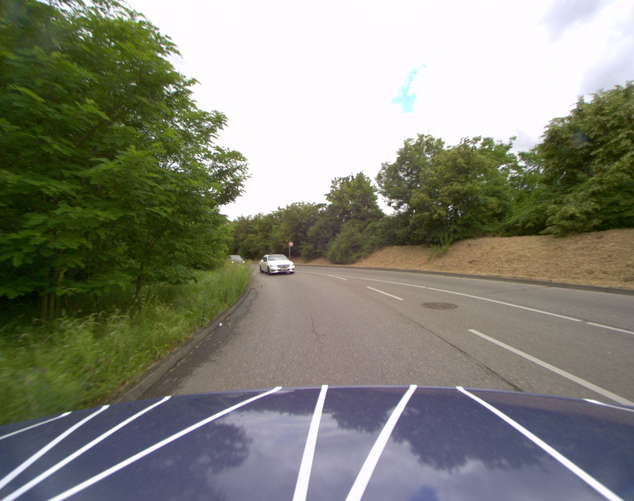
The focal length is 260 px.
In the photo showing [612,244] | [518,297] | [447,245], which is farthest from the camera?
[447,245]

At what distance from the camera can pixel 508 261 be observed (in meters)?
12.2

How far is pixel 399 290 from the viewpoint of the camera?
9818 millimetres

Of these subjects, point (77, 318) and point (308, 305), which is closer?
point (77, 318)

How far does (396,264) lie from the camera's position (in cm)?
1919

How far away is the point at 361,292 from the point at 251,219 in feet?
213

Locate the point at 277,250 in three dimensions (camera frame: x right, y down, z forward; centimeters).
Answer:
(-577, 3, 3940)

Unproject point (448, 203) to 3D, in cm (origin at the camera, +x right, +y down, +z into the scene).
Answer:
(810, -286, 1583)

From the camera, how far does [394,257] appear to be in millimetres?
20442

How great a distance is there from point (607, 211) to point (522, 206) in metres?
7.87

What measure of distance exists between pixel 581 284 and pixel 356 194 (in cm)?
2153

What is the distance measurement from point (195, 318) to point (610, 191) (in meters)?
16.5

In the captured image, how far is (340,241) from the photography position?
82.0 ft

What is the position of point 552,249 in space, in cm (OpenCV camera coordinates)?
(1054, -3, 1134)

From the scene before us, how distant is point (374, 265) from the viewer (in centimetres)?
2097

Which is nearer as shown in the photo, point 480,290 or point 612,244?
point 480,290

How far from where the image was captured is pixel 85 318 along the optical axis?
6.03 metres

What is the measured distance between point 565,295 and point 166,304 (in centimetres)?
1154

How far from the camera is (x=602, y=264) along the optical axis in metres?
9.13

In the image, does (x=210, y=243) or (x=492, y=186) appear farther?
(x=492, y=186)

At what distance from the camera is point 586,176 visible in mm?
12171

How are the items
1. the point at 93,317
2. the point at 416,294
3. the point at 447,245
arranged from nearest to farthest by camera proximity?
the point at 93,317 → the point at 416,294 → the point at 447,245

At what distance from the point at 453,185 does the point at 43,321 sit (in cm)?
1941
